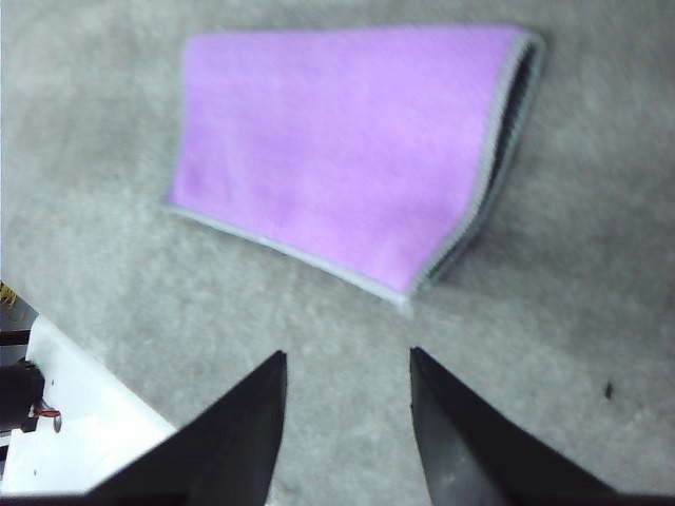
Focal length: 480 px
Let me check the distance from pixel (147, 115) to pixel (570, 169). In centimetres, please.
32.5 centimetres

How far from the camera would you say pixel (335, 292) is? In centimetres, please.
25.1 centimetres

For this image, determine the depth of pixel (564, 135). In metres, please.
0.186 metres

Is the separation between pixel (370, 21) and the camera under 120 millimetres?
no

